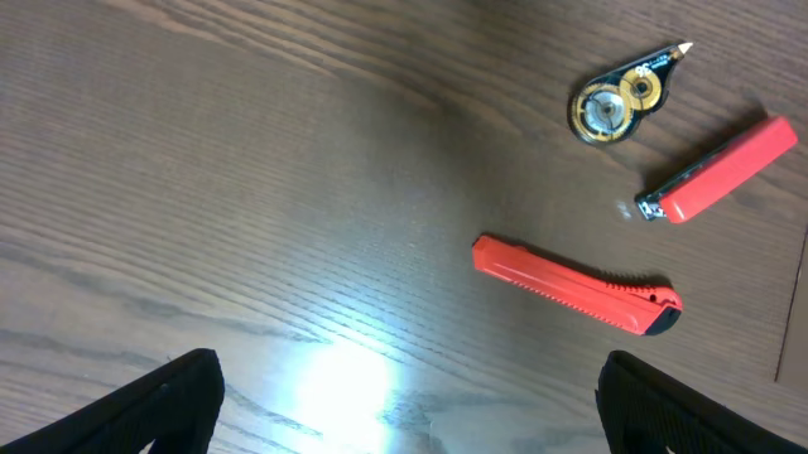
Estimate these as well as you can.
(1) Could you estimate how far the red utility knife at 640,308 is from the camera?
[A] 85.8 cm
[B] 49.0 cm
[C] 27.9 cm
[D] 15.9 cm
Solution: C
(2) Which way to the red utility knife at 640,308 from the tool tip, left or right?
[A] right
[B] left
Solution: A
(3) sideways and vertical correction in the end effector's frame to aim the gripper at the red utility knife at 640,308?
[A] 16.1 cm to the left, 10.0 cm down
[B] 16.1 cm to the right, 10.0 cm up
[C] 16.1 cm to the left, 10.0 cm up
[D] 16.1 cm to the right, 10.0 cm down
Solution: D
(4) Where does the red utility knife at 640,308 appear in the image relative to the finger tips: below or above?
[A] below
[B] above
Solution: B
